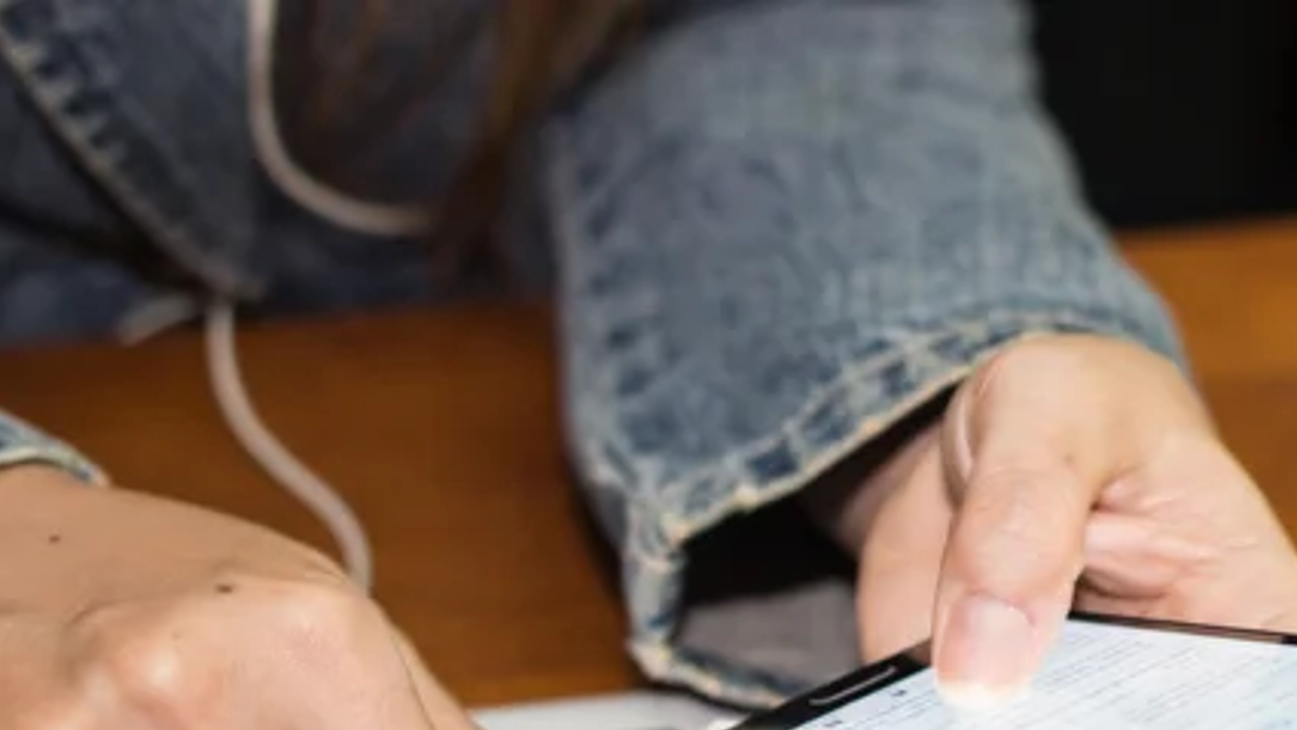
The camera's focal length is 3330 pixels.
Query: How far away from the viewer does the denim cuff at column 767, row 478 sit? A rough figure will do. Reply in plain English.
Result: The camera is separated from the denim cuff at column 767, row 478 by 23 in.
